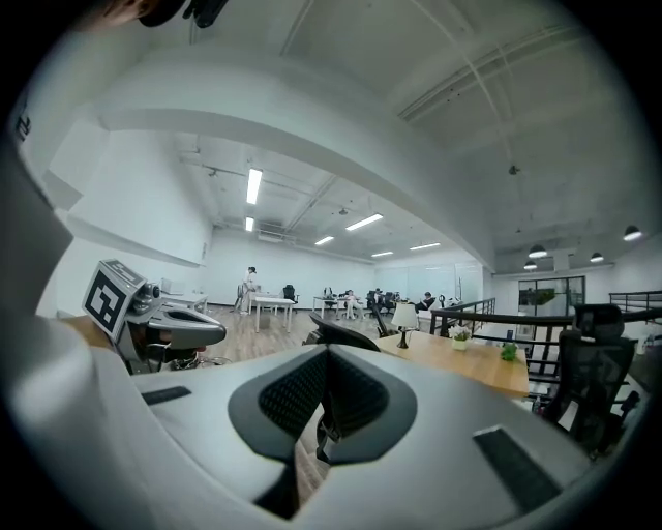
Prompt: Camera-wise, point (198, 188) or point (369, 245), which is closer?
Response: Point (198, 188)

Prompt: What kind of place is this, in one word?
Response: Office

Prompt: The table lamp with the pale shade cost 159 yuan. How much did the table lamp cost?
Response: The table lamp cost 159 yuan.

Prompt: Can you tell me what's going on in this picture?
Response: It's a wide fisheye view past a gripper into a bright, white-walled office with desks, office chairs, a wooden table holding a lamp and plants, and a few people in the background.

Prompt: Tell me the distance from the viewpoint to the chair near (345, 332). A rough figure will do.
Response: 0.3 meters

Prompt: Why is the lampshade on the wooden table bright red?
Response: It's not red; it's cream-coloured.

